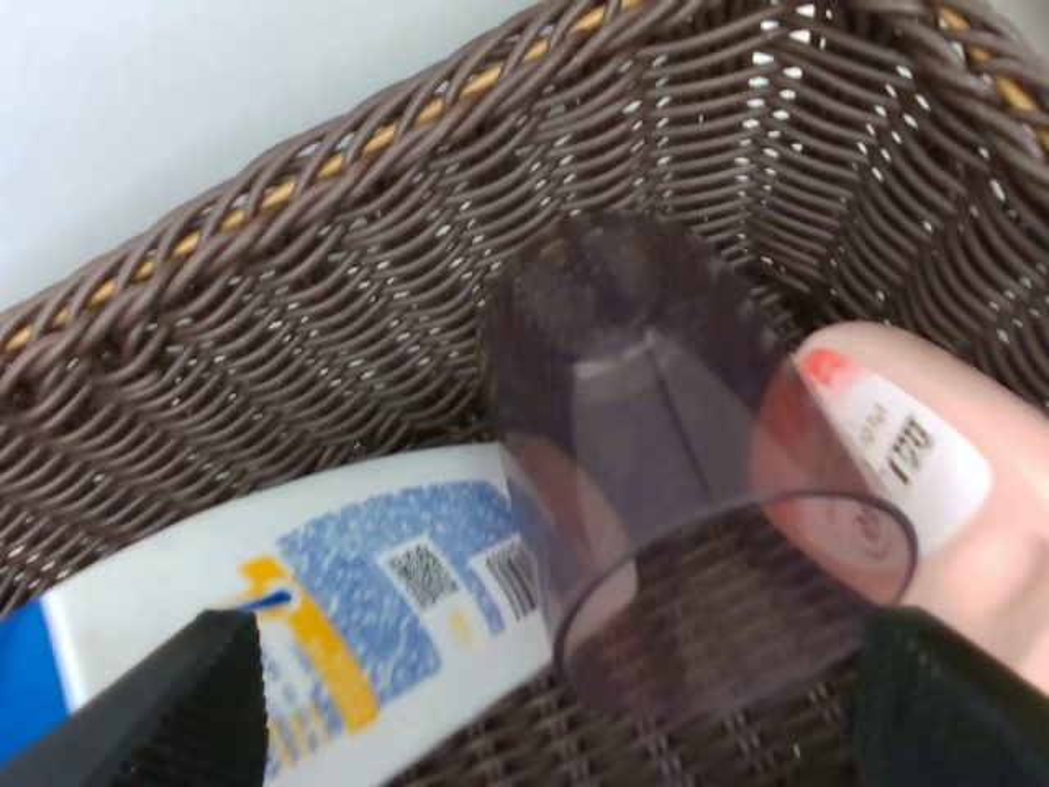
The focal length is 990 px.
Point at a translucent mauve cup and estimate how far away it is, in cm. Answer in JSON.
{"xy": [658, 422], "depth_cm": 18.4}
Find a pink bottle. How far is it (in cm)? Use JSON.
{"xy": [956, 450], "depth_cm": 19.1}
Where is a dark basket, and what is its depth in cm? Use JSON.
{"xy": [274, 336], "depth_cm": 22.4}
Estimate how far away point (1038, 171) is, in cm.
17.9
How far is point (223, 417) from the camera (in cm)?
23.9
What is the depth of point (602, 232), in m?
0.233
